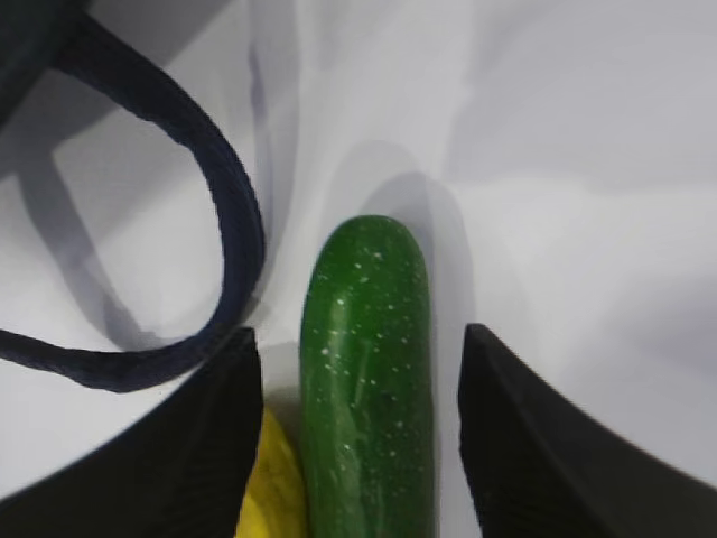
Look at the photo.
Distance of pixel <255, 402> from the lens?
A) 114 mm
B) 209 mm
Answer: A
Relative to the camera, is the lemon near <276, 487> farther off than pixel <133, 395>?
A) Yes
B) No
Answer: B
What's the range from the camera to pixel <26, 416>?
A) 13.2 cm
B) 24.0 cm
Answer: B
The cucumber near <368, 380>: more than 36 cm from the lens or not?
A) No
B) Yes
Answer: A
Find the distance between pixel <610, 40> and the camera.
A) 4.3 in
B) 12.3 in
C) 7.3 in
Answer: C
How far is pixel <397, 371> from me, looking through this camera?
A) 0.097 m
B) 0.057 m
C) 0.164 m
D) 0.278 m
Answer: C
